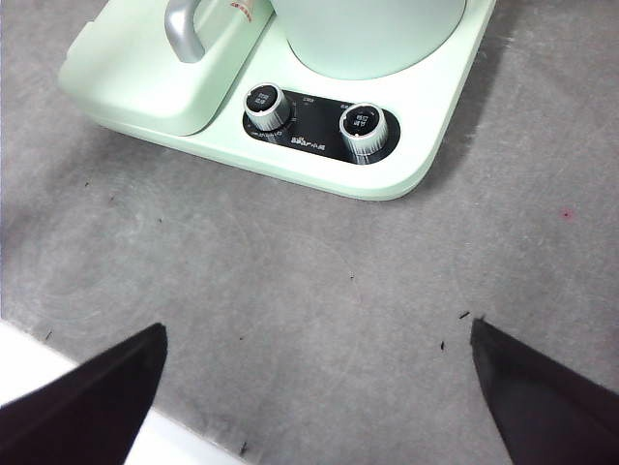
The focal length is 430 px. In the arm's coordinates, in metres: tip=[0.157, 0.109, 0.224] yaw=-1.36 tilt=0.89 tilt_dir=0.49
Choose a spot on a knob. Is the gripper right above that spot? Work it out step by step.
Knob: at (267, 106)
Going straight down, the gripper lands at: (413, 407)
Error right in the picture ≈ -0.081 m
Error up in the picture ≈ 0.213 m
Picture right, in the arm's axes = (cos(yaw), sin(yaw)) = (cos(-1.36), sin(-1.36)) = (0.209, -0.978)
Picture up, in the arm's axes = (-sin(yaw), cos(yaw)) = (0.978, 0.209)
Move = error right × picture right + error up × picture up = -0.081 × (0.209, -0.978) + 0.213 × (0.978, 0.209) = (0.191, 0.124) m
Goal = tip + move = (0.157, 0.109) + (0.191, 0.124) = (0.348, 0.233) m
Distance to move = √(0.191² + 0.124²) = 0.228 m
Lined up (within 0.02 m)? 0.228 ≥ 0.02, so no
